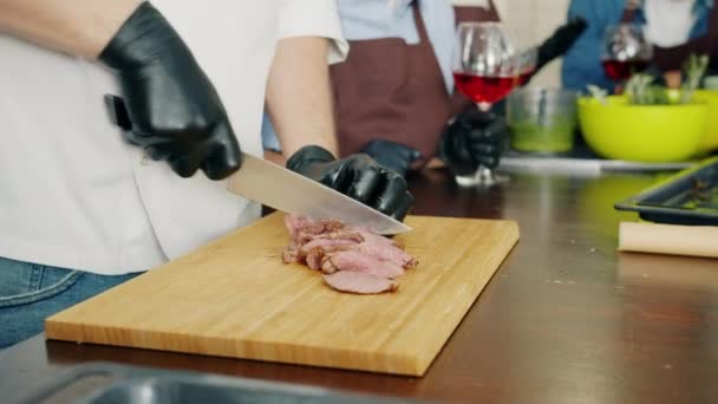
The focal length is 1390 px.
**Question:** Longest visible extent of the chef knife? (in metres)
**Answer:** 0.32 metres

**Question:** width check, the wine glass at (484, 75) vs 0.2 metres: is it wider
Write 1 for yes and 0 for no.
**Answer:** 0

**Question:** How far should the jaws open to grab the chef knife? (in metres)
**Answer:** 0.04 metres

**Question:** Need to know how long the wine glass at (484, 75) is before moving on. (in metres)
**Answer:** 0.21 metres

